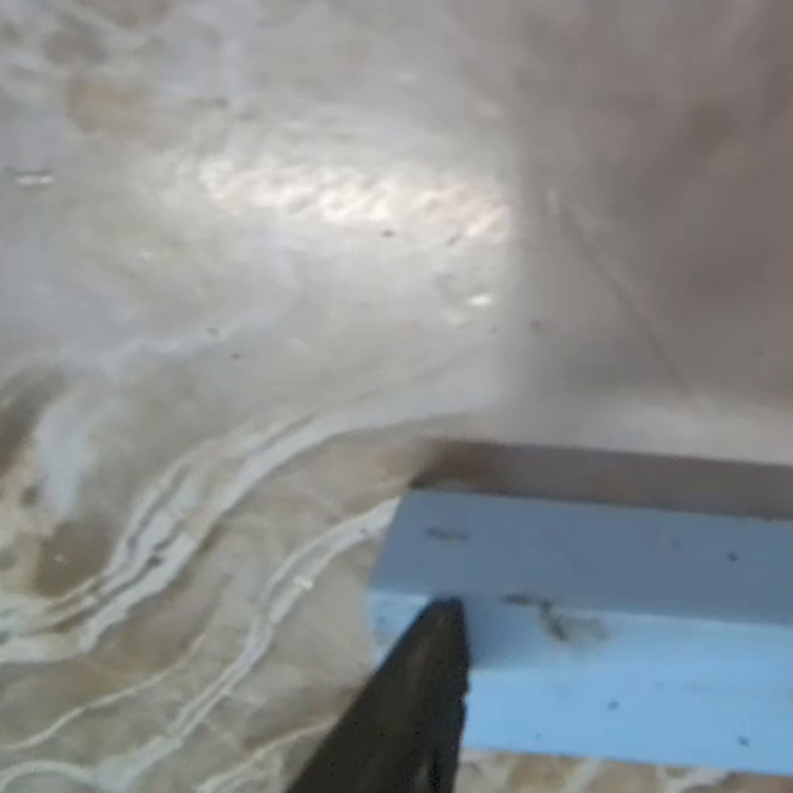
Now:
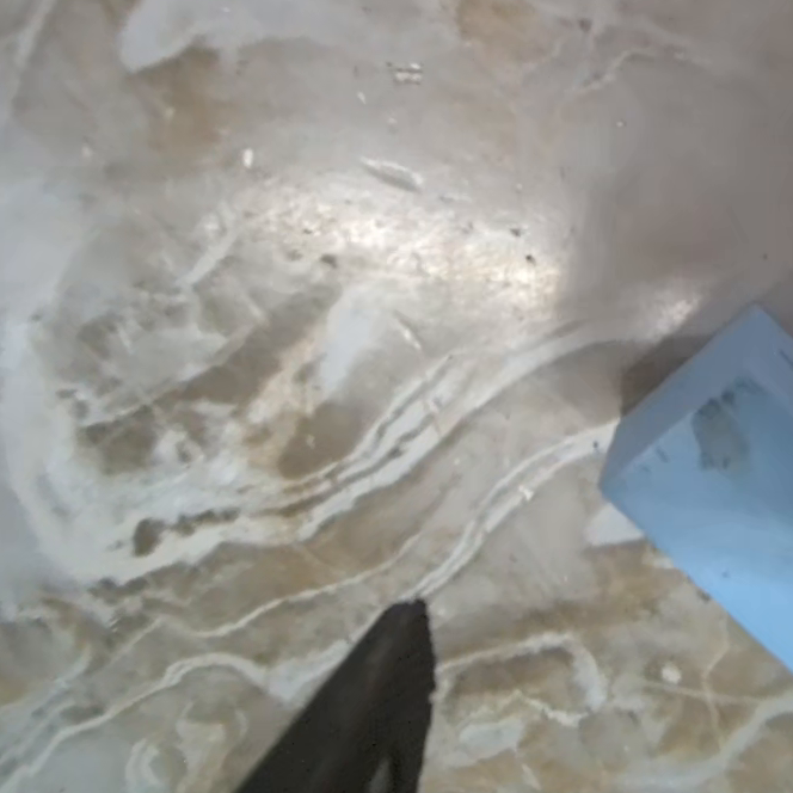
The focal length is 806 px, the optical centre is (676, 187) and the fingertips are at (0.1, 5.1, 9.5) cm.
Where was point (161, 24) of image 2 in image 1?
out of view
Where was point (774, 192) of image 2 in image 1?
[486, 263]
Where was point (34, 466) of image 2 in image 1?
out of view
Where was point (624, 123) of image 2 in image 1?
[297, 207]
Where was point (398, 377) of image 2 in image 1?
[132, 490]
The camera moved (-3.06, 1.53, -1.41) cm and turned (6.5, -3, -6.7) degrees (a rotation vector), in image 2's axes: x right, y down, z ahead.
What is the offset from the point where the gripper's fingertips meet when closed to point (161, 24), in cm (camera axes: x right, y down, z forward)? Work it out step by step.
In image 1: out of view, so can't triangulate
Depth ~ 10.9 cm
Right of the camera = (x - centre x) * depth / focal length = (161 - 676) * 10.9 / 806 = -7.0 cm
Down from the camera = (y - centre y) * depth / focal length = (24 - 187) * 10.9 / 806 = -2.2 cm
From the fingertips = (right, down, depth) - fingertips = (-7.0, -2.2, 10.9) - (0.1, 5.1, 9.5) = (-7.1, -7.3, 1.4) cm
Would the fingertips close on that exact spot? no
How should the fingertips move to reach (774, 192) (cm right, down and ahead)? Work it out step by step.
In image 1: (486, 263)
Lens distortion: small
Corrected for the turn = (486, 263) rotated by (-6.5, 3, 6.7) degrees = (514, 335)
Parallax in x = 514 - 774 = -260 px
Pixels from centre = 514 - 676 = -162 px
Depth = (focal length * move right - pixels from centre * move ahead) / parallax = (806 * (-3.06) - (-162) * (-1.41)) / (-260) = (-2466.36 - 228.42) / (-260) = -2694.78 / (-260) = 10.4 cm
Right of the camera = (x - centre x) * depth / focal length = (774 - 676) * 10.4 / 806 = 1.3 cm
Down from the camera = (y - centre y) * depth / focal length = (192 - 187) * 10.4 / 806 = 0.1 cm
From the fingertips = (right, down, depth) - fingertips = (1.3, 0.1, 10.4) - (0.1, 5.1, 9.5) = (1.2, -5.0, 0.9) cm
Would the fingertips close on that exact spot? no
